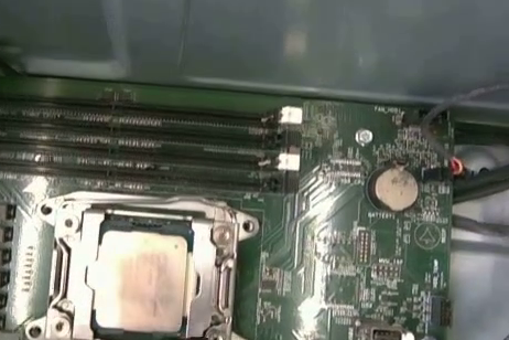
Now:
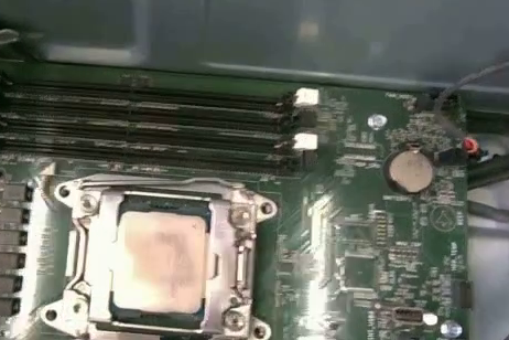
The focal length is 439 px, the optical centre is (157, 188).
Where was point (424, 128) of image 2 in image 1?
[412, 143]
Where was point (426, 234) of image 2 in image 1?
[409, 251]
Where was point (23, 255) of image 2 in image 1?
[7, 273]
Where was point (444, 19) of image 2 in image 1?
[430, 47]
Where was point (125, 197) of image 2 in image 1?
[107, 215]
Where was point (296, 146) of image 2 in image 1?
[280, 166]
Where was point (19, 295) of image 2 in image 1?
[3, 312]
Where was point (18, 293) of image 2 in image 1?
[2, 310]
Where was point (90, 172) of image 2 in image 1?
[72, 190]
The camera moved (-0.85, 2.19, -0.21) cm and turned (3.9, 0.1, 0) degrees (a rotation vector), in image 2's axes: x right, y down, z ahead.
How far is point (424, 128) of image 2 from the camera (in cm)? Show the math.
In image 1: (412, 143)
Lens distortion: small
Without the rotation = (412, 143) rotated by (-3.9, -0.1, 0) degrees = (410, 173)
Shift in y = 173 − 128 = 45 px
Pixels from centre = 173 − 188 = -15 px
Depth = (focal length × move down − pixels from centre × move ahead) ÷ shift = (439 × 2.19 − (-15) × (-0.21)) ÷ 45 = (961.41 − 3.15) ÷ 45 = 958.26 ÷ 45 = 21.3 cm
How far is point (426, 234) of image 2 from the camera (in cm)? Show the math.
In image 1: (409, 251)
Lens distortion: small
Without the rotation = (409, 251) rotated by (-3.9, -0.1, 0) degrees = (411, 282)
Shift in y = 282 − 234 = 48 px
Pixels from centre = 282 − 188 = 94 px
Depth = (focal length × move down − pixels from centre × move ahead) ÷ shift = (439 × 2.19 − 94 × (-0.21)) ÷ 48 = (961.41 − (-19.74)) ÷ 48 = 981.15 ÷ 48 = 20.4 cm
